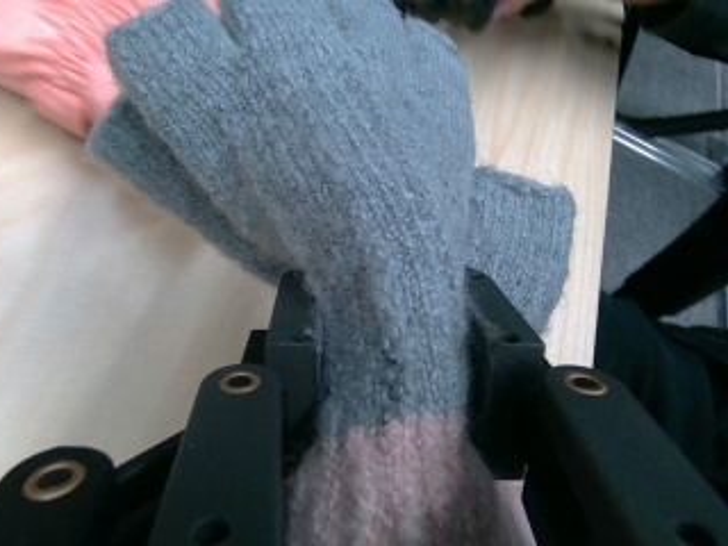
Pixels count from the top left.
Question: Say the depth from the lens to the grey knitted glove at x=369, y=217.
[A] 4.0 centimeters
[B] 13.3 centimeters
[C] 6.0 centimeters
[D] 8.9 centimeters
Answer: D

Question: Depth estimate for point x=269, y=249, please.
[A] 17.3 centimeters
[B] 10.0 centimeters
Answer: B

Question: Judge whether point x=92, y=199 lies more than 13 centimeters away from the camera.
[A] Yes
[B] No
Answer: A

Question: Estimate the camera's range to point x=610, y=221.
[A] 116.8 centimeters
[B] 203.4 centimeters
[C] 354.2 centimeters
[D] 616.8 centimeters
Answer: A

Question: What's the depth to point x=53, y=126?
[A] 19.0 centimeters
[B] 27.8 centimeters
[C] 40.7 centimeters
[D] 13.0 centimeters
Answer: A

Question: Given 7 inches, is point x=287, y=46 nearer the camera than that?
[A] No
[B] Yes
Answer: B

